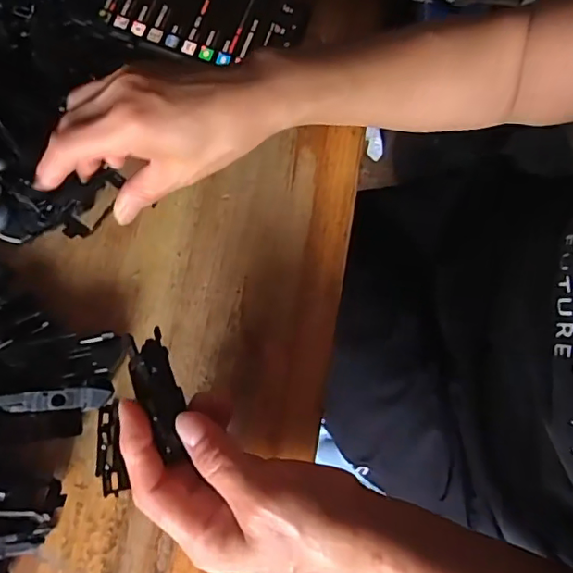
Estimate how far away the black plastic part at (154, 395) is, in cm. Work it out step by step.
Edges: (144, 342), (188, 460)
Real size ≈ 6.4 cm
Apparent size = √((188 − 144)² + (460 − 342)²) = 126 px
Focal length ≈ 530 px
Depth = focal length × real size ÷ apparent size = 530 × 6.4 ÷ 126 = 26.9 cm
